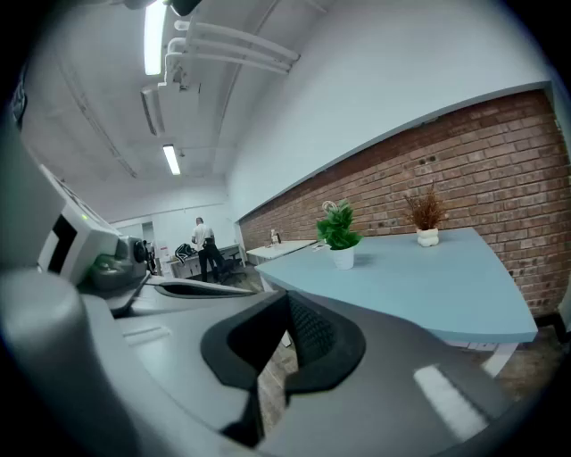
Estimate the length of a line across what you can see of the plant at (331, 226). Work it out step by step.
Physical span ≈ 14.8 cm
Edge pixels: (318, 231), (351, 219)
Apparent span = √((351 − 318)² + (231 − 219)²) = 35 px
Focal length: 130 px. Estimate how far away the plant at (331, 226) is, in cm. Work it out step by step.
Distance = focal length × physical span ÷ apparent span = 130 × 14.8 ÷ 35 = 55.0 cm
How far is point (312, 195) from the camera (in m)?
1.397
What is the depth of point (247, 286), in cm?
222.7
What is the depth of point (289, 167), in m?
1.413
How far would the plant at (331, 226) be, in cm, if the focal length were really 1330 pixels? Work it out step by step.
Distance = focal length × physical span ÷ apparent span = 1330 × 14.8 ÷ 35 = 562.4 cm
